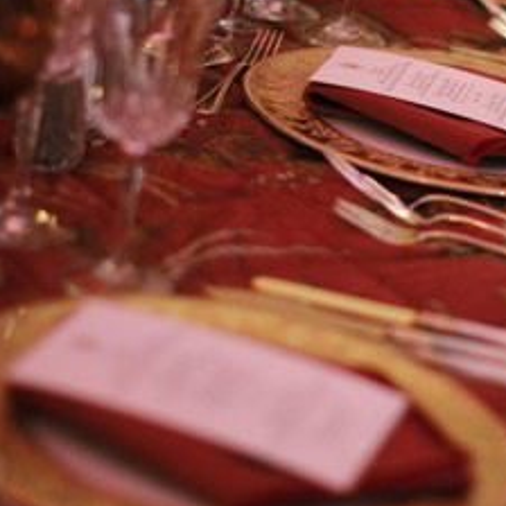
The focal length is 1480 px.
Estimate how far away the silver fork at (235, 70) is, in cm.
128.1
